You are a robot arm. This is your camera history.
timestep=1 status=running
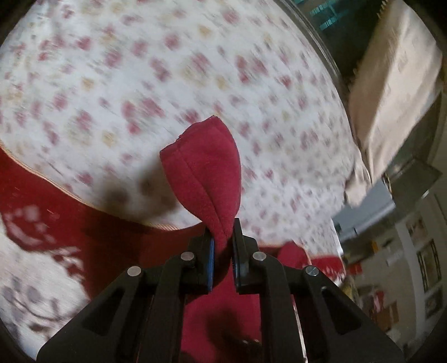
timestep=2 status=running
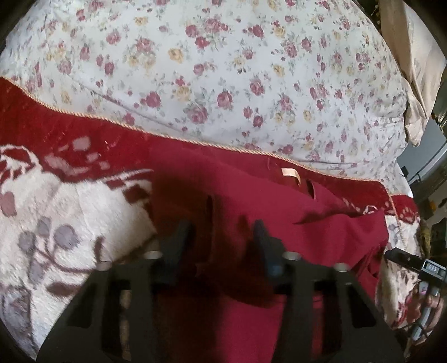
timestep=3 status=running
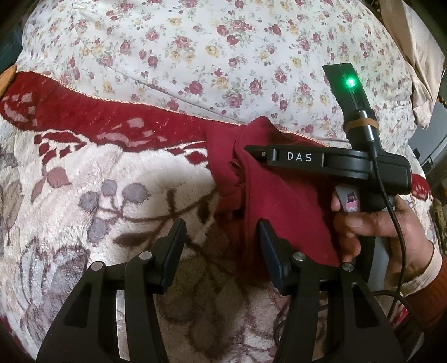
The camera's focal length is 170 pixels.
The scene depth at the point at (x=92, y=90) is 228 millimeters.
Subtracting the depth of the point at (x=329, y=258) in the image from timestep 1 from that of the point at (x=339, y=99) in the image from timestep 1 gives -200 millimeters.
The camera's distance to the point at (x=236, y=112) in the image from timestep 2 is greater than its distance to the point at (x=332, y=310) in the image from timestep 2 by 215 millimeters.
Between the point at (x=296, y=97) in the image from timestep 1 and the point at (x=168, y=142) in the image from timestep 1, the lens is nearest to the point at (x=168, y=142) in the image from timestep 1.
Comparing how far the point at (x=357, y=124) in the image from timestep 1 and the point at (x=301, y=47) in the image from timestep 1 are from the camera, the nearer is the point at (x=301, y=47) in the image from timestep 1.
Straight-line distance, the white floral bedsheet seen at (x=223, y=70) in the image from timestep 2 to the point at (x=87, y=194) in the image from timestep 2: 247 millimeters.
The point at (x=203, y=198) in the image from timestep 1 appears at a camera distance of 95 millimeters.
